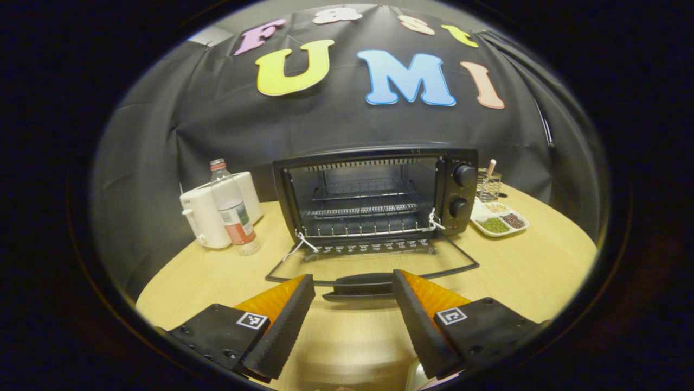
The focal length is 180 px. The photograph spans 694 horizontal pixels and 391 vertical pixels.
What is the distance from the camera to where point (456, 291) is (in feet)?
0.561

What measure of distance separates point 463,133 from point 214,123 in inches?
40.27

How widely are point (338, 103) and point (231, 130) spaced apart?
0.448 metres

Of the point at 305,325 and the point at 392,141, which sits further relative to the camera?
the point at 392,141

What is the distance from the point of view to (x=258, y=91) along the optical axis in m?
0.495

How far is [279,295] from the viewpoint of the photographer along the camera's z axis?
99mm

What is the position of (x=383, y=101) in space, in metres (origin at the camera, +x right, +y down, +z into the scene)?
(0.124, -0.374, 0.495)

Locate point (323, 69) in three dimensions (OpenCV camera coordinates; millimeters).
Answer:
(-85, -540, 470)

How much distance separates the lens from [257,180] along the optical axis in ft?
2.044

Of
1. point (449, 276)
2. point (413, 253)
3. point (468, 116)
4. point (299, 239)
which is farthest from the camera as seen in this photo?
point (468, 116)

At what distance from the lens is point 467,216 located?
24.8 centimetres

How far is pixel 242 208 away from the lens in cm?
30.4

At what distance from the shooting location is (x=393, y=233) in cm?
30.3

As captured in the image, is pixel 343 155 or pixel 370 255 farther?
pixel 370 255

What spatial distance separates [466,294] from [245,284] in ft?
1.142

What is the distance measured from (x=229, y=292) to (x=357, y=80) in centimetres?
75.2

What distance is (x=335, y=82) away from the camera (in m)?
0.487
